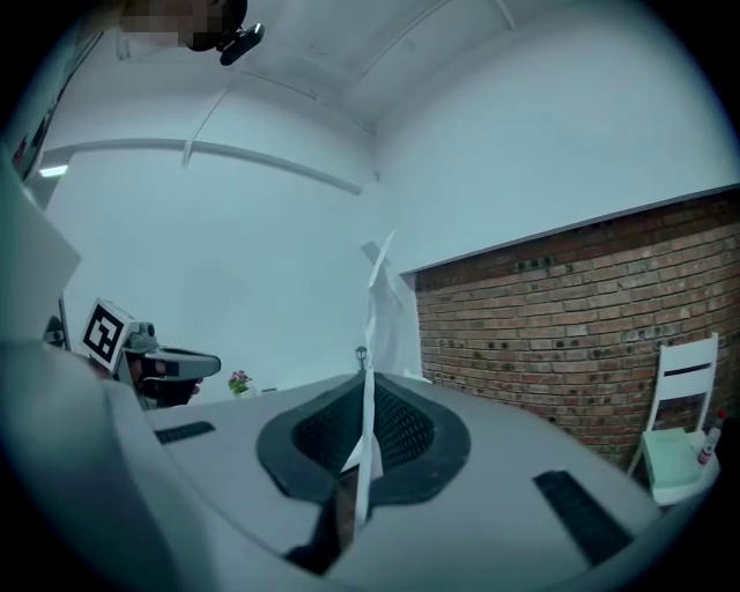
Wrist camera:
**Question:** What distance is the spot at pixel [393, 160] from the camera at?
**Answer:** 1284 millimetres.

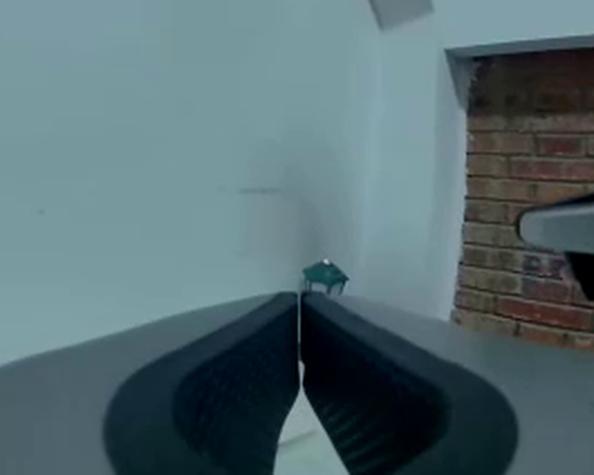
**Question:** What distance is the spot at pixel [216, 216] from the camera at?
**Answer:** 487 millimetres.

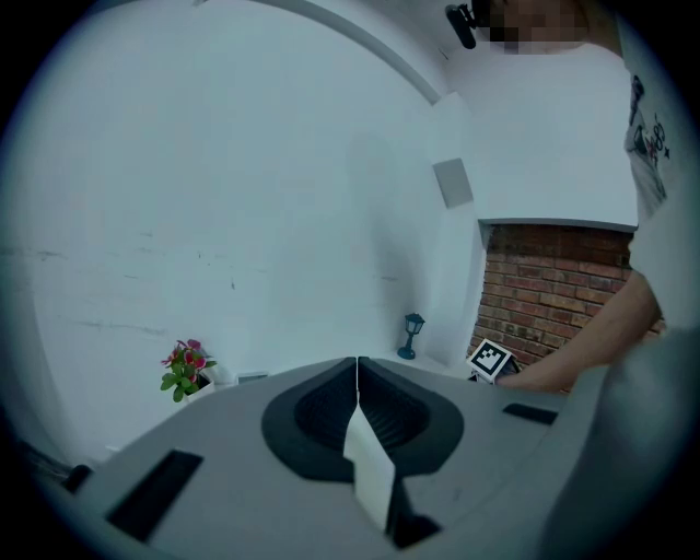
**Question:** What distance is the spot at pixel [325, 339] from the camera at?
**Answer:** 475 millimetres.

